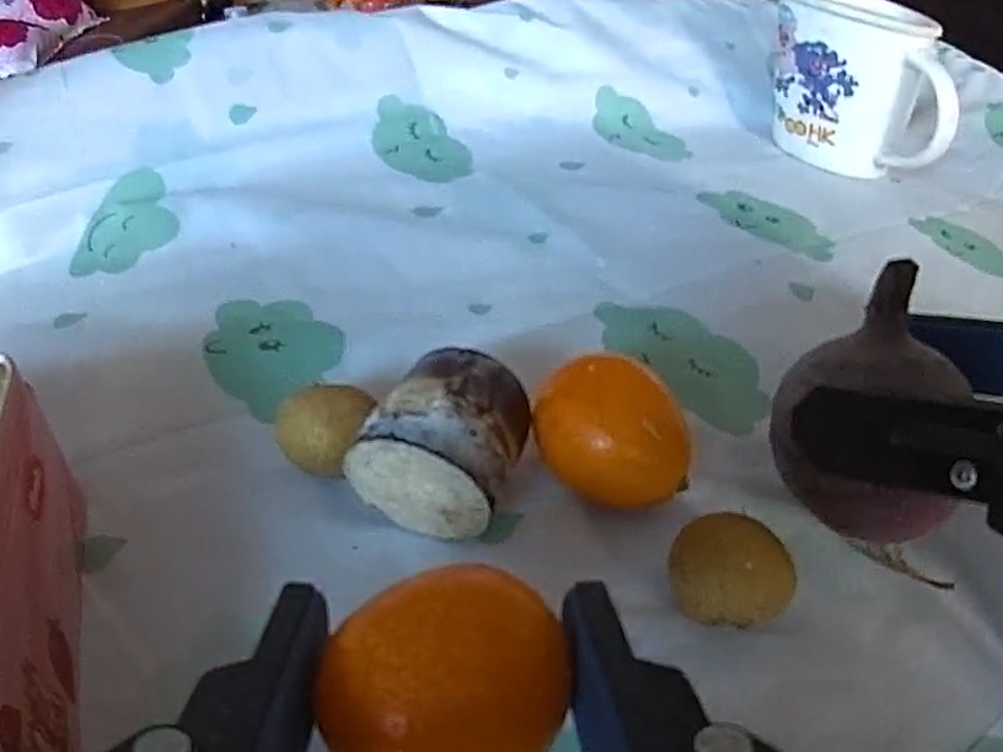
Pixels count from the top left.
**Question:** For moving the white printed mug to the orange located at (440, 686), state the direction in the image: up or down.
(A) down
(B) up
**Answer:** (A)

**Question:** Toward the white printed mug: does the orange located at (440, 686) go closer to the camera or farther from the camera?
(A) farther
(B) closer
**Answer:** (A)

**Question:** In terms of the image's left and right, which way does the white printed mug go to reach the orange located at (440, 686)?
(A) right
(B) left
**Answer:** (B)

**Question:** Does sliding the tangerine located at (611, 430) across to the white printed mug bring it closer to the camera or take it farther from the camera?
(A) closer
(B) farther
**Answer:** (B)

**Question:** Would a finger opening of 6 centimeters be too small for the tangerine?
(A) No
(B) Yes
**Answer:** (A)

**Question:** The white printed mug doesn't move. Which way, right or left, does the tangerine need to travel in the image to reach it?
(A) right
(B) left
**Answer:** (A)

